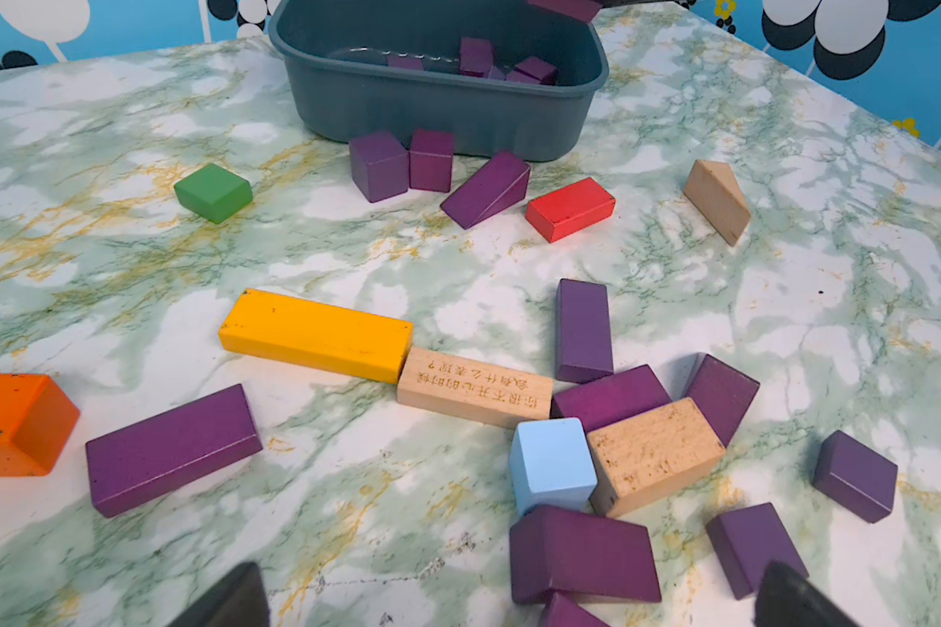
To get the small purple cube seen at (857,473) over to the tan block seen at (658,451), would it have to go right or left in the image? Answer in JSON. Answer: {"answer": "left"}
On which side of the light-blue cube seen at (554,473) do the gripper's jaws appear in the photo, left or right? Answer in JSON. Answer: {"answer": "left"}
